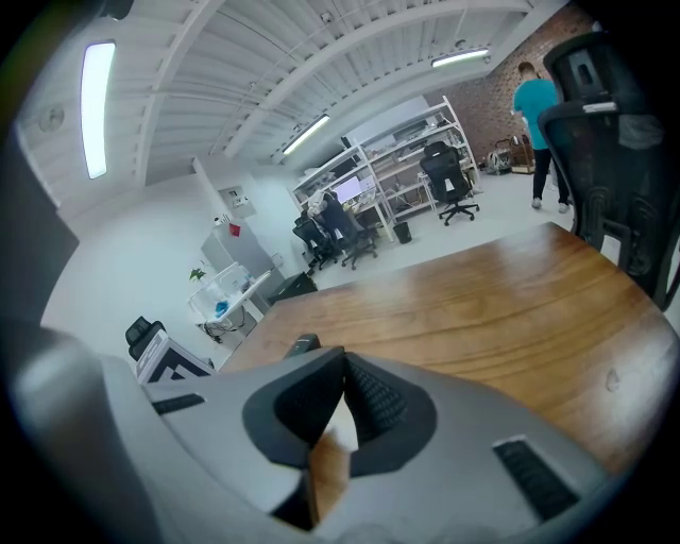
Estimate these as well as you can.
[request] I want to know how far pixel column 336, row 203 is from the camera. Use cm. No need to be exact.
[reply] Roughly 191 centimeters.
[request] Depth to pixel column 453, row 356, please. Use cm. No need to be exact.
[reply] I'd estimate 16 centimeters.
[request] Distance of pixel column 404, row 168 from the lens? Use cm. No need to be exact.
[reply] The camera is 243 centimeters from pixel column 404, row 168.
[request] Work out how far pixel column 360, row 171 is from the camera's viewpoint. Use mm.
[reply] It's 2938 millimeters away.
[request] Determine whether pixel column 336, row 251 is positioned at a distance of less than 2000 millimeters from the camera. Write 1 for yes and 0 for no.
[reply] 0
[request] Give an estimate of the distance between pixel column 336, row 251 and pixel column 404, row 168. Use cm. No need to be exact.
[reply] Best guess: 206 centimeters.
